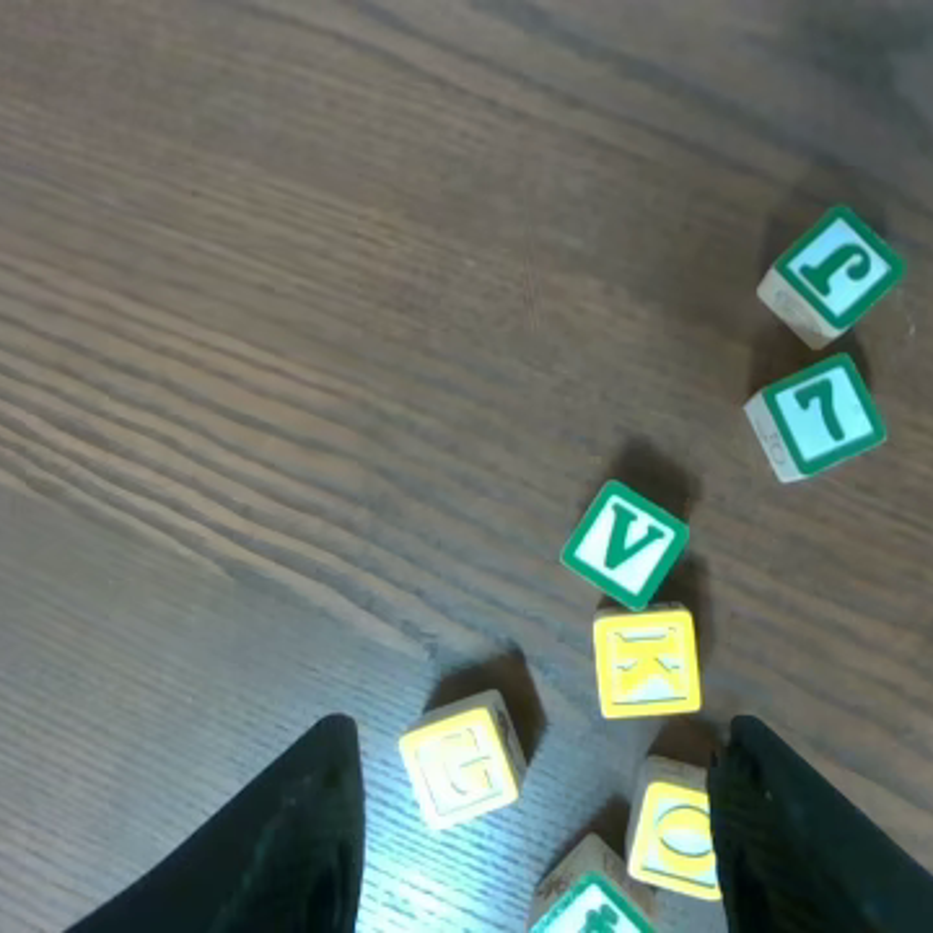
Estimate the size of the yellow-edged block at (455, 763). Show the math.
Actual span: about 3.5 cm
Endpoints: (410, 780), (517, 741)
Apparent span = sqrt((517 - 410)^2 + (780 - 741)^2) = 114 px
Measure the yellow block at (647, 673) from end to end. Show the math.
Actual span: about 3.1 cm
Endpoints: (641, 612), (652, 715)
Apparent span = sqrt((652 - 641)^2 + (715 - 612)^2) = 104 px
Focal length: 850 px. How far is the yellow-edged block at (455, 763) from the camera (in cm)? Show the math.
Depth = focal length * actual span / apparent span = 850 * 3.5 / 114 = 26.1 cm
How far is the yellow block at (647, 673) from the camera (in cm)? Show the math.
Depth = focal length * actual span / apparent span = 850 * 3.1 / 104 = 25.3 cm
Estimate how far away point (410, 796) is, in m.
0.29
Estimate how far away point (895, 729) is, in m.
0.28
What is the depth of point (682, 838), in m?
0.25
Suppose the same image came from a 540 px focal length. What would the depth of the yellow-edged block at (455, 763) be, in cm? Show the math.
Depth = focal length * actual span / apparent span = 540 * 3.5 / 114 = 16.6 cm
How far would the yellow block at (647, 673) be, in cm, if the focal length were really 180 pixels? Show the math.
Depth = focal length * actual span / apparent span = 180 * 3.1 / 104 = 5.4 cm
